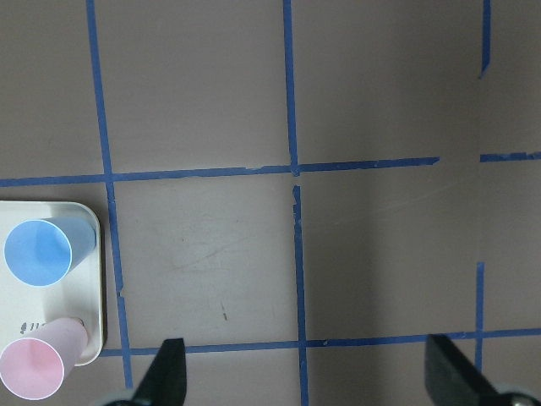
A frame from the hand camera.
What's the depth to the surface at column 445, row 232, in mm? Reply in plain English. About 517 mm from the camera.
Estimate depth: the surface at column 518, row 230. Report lengths in mm. Reply in plain English. 517 mm, roughly.
Judge whether the surface at column 390, row 129 lies more than 200 mm away from the camera. Yes or no? yes
Judging from the image, how far is the surface at column 488, row 49 from the surface at column 81, row 150, in mm? Reply in plain English. Looks like 527 mm.
distance camera the surface at column 398, row 364
Report lengths in mm. Reply in plain English. The camera is 541 mm from the surface at column 398, row 364.
Distance from camera to the surface at column 488, row 49: does it exceed 900 mm? Yes or no? no
Tell me the distance from the viewpoint to the surface at column 81, row 150. Report lengths in mm. Reply in plain English. It's roughly 500 mm from the lens.
